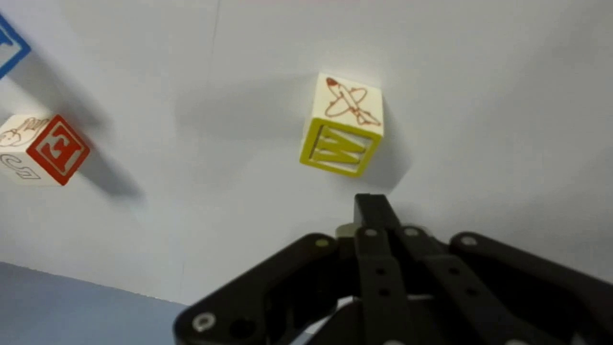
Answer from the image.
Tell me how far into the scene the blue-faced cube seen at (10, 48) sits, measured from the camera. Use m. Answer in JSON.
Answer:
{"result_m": 0.162}
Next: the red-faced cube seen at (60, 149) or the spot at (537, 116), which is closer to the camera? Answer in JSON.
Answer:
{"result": "spot at (537, 116)"}
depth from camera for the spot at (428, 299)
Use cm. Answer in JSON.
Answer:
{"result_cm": 9.6}
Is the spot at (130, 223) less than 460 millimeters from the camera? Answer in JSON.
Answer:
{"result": true}
